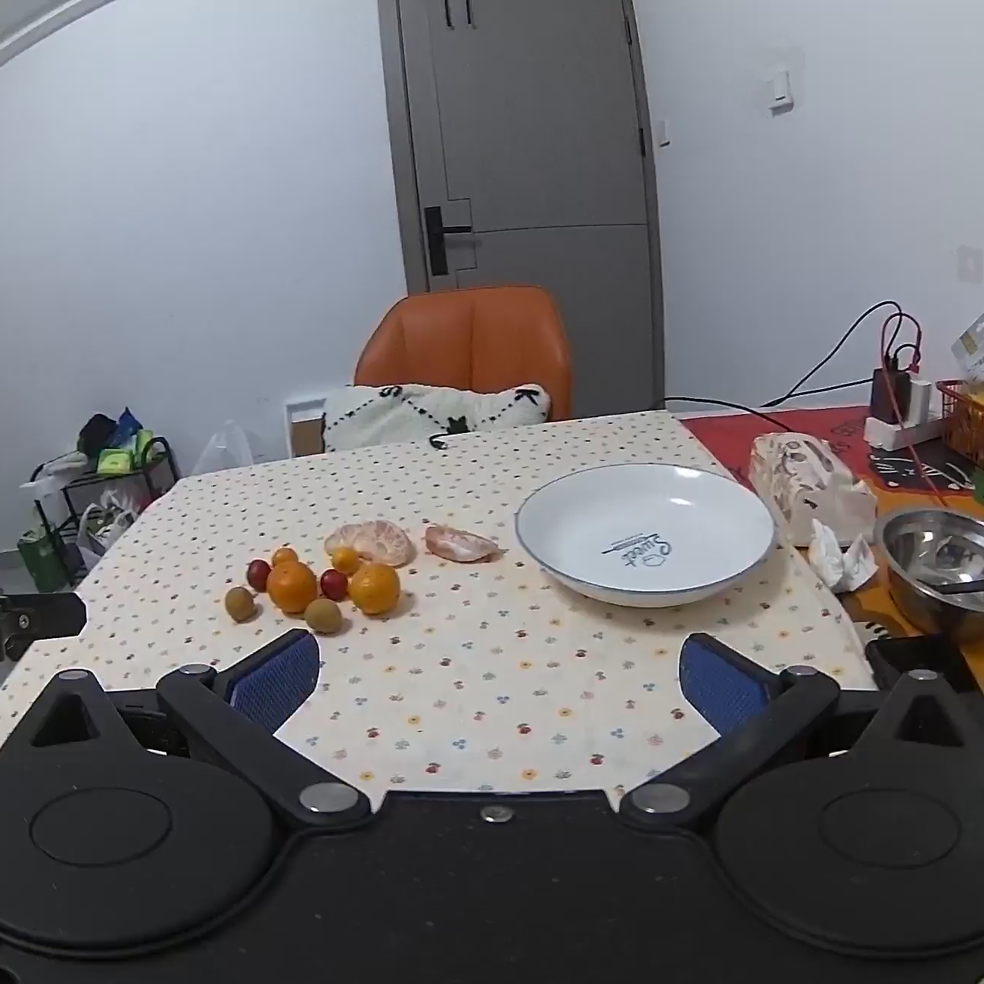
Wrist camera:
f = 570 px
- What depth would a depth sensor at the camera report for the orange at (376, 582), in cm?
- 42.5 cm
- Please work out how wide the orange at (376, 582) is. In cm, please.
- 4.0 cm
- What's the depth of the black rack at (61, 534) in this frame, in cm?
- 177.6 cm
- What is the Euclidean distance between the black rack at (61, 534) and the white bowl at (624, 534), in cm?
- 226.9 cm
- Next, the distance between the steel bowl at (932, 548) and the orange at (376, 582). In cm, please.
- 43.9 cm
